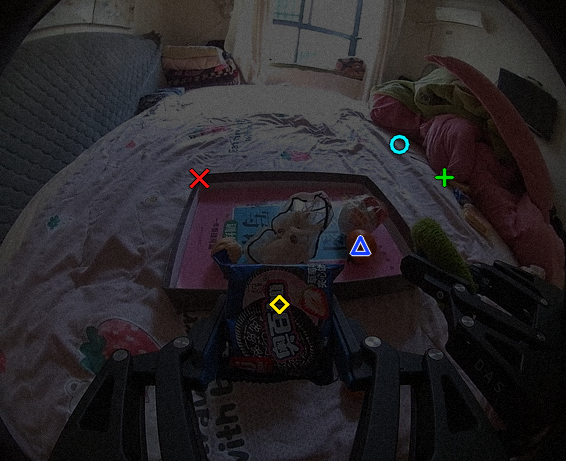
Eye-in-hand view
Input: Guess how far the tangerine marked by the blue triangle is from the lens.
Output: About 24.0 cm
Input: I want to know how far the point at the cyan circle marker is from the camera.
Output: About 68.1 cm
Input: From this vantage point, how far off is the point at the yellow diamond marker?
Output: About 9.4 cm
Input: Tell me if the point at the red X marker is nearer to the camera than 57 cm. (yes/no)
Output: Yes
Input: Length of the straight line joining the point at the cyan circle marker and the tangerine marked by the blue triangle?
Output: About 68.7 cm
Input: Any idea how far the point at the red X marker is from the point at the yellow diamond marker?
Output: About 30.4 cm
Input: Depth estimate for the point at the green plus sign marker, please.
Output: About 51.3 cm
